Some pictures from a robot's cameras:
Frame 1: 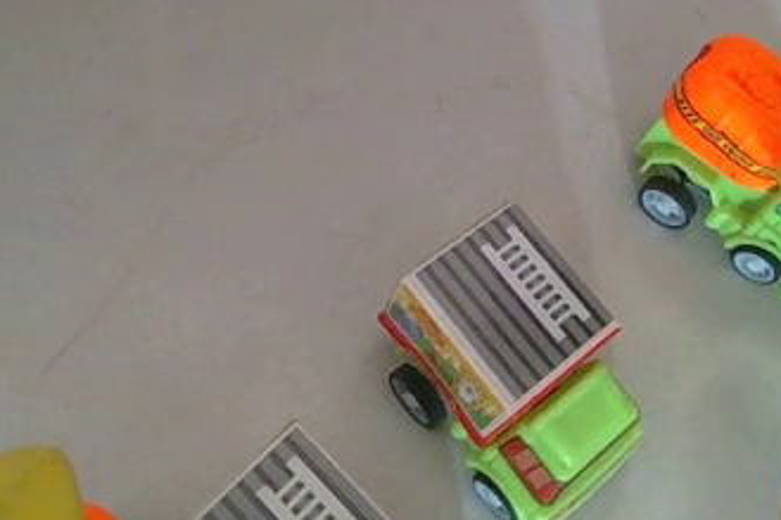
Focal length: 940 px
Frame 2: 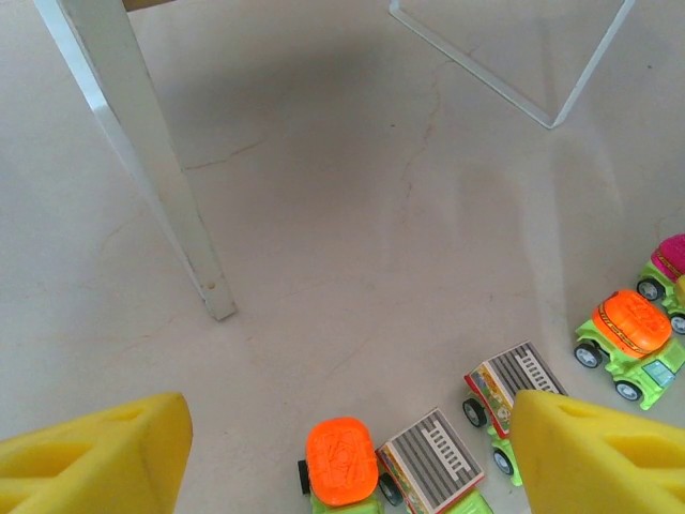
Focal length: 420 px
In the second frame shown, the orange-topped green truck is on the right.
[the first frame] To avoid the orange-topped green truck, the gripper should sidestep left.
